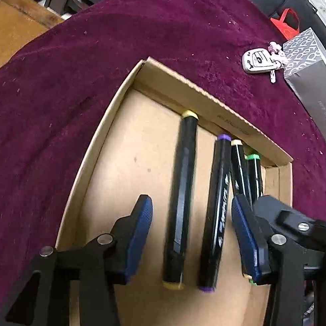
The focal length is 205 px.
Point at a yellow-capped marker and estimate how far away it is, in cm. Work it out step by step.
Location: (180, 200)
Edges: (170, 198), (191, 201)
Apparent size = √((191 - 170)² + (201 - 198)²) = 21 px
Real size ≈ 1.6 cm
Depth = focal length × real size / apparent size = 205 × 1.6 / 21 = 15.6 cm
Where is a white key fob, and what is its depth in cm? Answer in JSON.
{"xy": [257, 61], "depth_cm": 28.6}
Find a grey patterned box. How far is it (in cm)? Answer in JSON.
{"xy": [322, 97], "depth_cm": 35.1}
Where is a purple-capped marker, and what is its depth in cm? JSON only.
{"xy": [217, 209], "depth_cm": 16.4}
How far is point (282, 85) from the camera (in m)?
0.348
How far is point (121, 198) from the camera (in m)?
0.134
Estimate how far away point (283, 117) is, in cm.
32.0
